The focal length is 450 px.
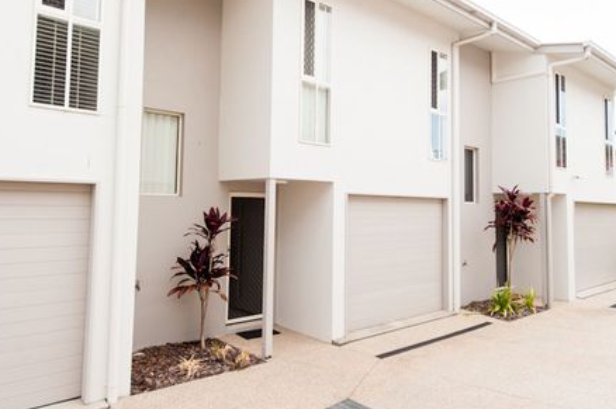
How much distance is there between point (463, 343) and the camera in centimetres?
734

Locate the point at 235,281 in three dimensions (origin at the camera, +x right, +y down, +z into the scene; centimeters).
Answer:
(-129, 137, 814)

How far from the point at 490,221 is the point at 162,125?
7.86m

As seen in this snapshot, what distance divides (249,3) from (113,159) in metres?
3.37

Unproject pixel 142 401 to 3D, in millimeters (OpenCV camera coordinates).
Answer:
(-1787, 2121, 5053)

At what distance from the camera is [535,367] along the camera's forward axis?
6231mm

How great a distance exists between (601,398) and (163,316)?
5.69m

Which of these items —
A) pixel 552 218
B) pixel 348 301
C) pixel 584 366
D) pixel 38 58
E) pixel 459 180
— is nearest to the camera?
pixel 38 58

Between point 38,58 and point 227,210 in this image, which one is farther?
point 227,210

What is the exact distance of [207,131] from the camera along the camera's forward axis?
280 inches

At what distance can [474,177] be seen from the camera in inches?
416

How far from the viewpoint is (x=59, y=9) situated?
4705 mm

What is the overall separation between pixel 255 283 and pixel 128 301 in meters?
3.33

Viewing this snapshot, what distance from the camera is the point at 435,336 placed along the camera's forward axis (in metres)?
7.69

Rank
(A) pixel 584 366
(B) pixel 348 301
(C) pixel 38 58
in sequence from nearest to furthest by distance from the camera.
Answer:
(C) pixel 38 58
(A) pixel 584 366
(B) pixel 348 301

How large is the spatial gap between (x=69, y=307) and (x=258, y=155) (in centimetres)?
301

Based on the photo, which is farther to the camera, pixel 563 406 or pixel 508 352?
pixel 508 352

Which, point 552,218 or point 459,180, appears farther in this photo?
point 552,218

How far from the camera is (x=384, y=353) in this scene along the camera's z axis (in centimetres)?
677

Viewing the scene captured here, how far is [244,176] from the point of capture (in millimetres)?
6745

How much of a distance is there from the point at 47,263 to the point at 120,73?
2.19 metres

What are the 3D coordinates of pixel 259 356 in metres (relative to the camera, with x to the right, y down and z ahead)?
(-0.69, 2.14, 6.54)

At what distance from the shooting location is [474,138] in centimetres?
1049
